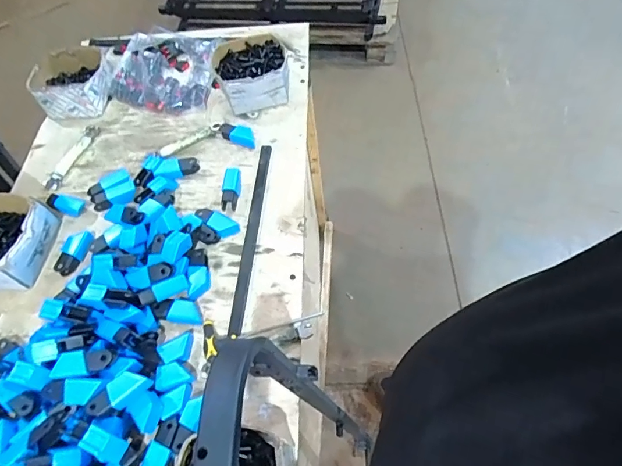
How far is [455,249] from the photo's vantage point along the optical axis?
1538mm

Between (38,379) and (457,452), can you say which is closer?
(457,452)

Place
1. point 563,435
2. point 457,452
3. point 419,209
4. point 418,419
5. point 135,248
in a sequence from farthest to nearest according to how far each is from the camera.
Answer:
point 419,209 → point 135,248 → point 418,419 → point 457,452 → point 563,435

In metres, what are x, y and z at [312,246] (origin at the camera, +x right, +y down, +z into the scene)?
(0.006, 0.046, 1.442)

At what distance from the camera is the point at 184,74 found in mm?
1035

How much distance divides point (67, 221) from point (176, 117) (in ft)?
1.066

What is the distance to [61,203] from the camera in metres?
0.826

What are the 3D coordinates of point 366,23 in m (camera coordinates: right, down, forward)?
(0.273, -1.026, 2.079)

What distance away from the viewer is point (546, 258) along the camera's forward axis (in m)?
1.508

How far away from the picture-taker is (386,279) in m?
1.497

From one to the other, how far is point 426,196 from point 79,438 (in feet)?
4.849

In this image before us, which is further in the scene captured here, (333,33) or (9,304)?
(333,33)

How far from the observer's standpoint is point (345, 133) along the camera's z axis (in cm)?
193.9

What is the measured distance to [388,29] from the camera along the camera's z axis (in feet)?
6.985

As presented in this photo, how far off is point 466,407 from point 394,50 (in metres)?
2.164

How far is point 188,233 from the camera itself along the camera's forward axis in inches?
28.54

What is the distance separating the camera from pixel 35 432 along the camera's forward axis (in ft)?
1.809

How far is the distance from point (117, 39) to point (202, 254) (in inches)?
30.26

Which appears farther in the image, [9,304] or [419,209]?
[419,209]

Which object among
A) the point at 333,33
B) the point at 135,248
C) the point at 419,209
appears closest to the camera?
the point at 135,248

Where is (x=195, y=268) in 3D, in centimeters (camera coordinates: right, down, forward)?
(-19.2, 6.0, 70.8)

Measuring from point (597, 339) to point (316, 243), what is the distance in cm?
124.0

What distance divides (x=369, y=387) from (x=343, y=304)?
282 mm
